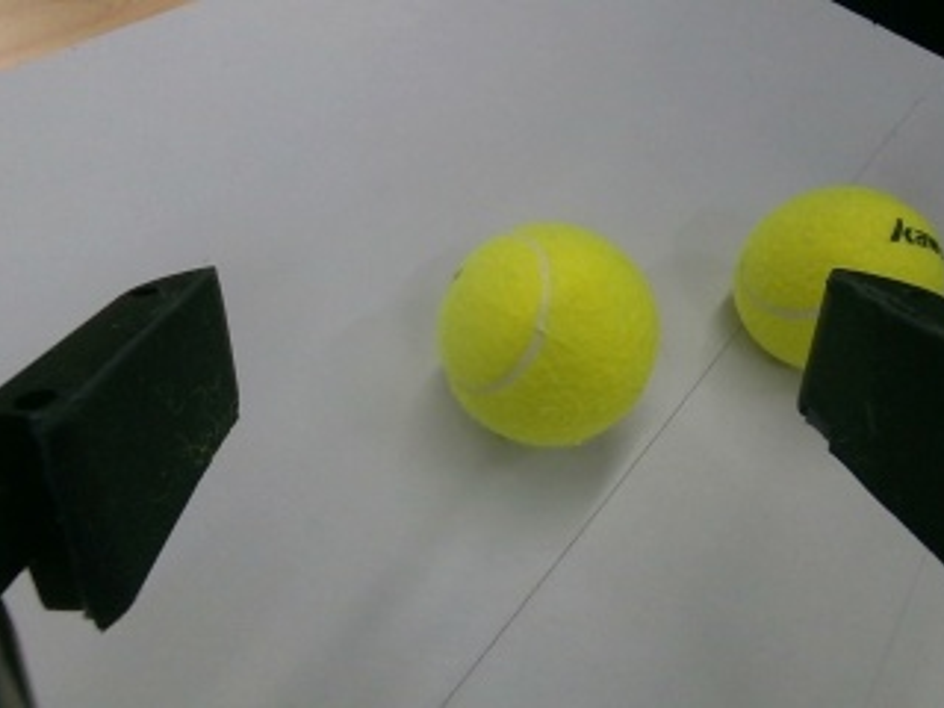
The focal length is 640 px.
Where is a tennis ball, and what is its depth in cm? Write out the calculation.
Pixel: (550, 325)
Opposite edges: (438, 334), (656, 334)
Size in pixels = 656 - 438 = 218 px
Actual size ~ 6.1 cm
Depth = focal length * actual size / size in pixels = 640 * 6.1 / 218 = 17.9 cm
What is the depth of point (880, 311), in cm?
8.1
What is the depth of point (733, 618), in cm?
19.1
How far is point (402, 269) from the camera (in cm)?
24.3
